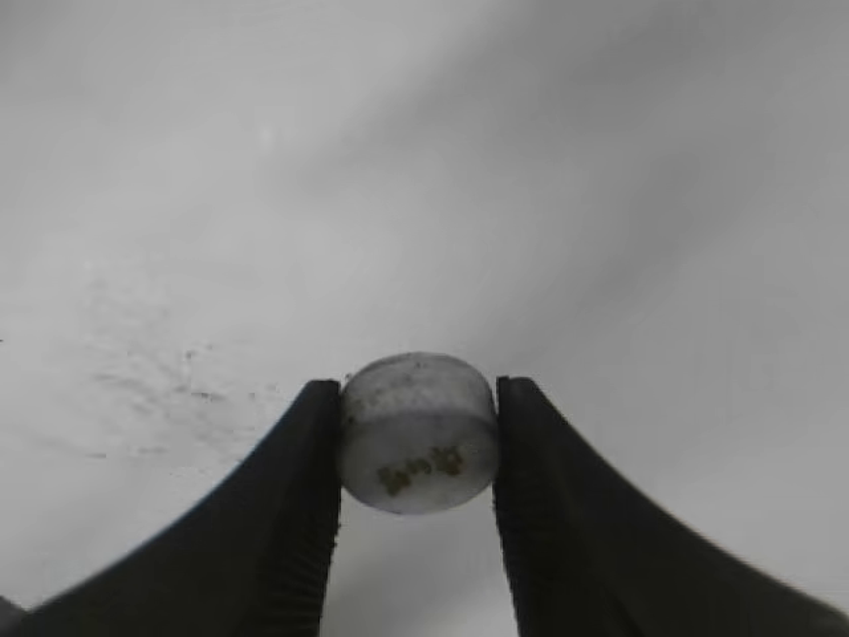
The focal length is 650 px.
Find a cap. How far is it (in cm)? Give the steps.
Location: (418, 433)
Opposite edges: (418, 352), (418, 514)
Span in pixels = 514 - 352 = 162 px
Real span ≈ 2.8 cm
Depth = focal length × real span / span in pixels = 650 × 2.8 / 162 = 11.2 cm
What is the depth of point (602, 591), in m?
0.061
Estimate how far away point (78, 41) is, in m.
0.221
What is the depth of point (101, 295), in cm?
24.9
